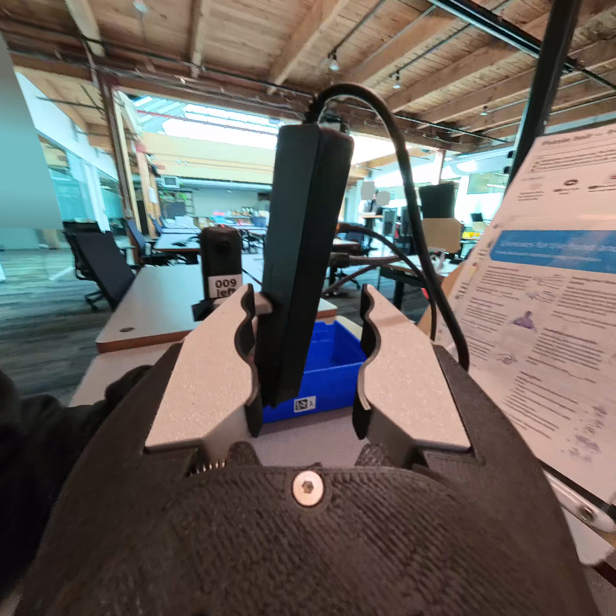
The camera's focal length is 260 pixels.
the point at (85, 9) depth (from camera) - 287 cm.
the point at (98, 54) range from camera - 364 cm.
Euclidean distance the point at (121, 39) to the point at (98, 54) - 39 cm.
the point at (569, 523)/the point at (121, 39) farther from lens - The point at (121, 39).
